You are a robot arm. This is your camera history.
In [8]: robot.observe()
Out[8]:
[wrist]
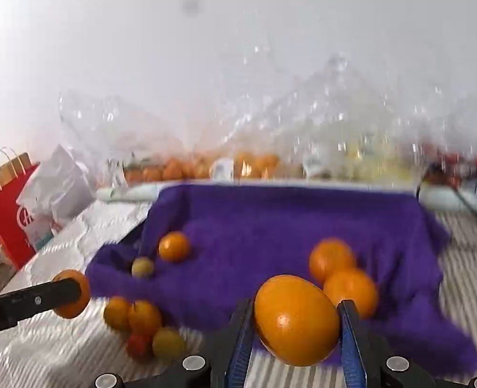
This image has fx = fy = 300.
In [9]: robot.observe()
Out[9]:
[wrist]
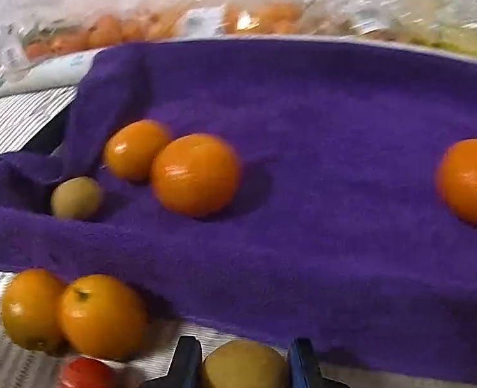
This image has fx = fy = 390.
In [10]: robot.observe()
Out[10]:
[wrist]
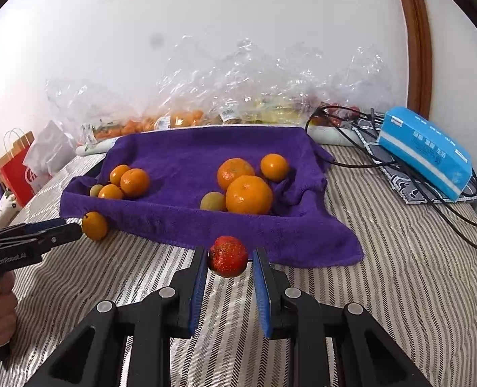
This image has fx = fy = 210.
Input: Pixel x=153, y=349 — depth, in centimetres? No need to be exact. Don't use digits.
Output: Four centimetres.
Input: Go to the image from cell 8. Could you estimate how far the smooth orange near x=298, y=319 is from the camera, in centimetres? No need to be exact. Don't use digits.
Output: Nine centimetres.
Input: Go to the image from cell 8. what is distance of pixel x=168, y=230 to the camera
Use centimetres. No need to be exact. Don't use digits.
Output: Thirty-eight centimetres.
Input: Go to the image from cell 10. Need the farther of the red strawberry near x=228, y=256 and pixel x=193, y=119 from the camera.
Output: Pixel x=193, y=119.
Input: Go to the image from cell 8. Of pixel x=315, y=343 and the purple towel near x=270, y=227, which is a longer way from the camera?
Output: The purple towel near x=270, y=227.
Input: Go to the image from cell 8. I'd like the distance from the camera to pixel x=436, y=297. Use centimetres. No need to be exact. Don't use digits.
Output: Seventeen centimetres.
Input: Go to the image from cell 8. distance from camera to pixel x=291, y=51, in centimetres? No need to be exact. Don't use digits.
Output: Forty-seven centimetres.
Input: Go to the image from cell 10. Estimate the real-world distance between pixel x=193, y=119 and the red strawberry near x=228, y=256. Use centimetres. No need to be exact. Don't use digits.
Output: Thirty-eight centimetres.
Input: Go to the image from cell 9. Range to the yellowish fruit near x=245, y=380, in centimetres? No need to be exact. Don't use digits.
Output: Ten centimetres.
